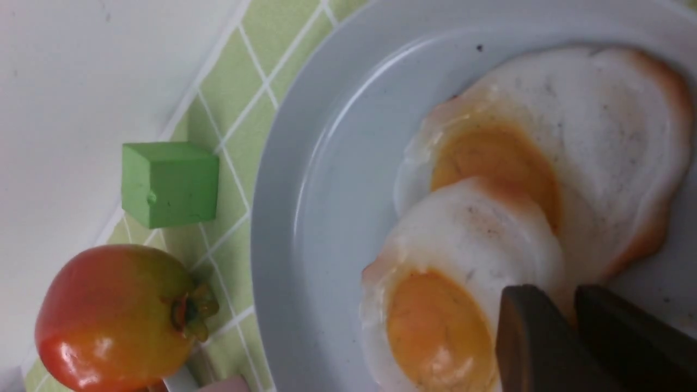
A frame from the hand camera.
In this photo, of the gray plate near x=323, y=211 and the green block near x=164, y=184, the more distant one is the green block.
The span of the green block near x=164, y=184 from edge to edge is 48mm.
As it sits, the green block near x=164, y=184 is 35mm tall.
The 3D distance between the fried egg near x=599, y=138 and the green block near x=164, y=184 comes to 196mm.
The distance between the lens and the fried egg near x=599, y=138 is 116mm.
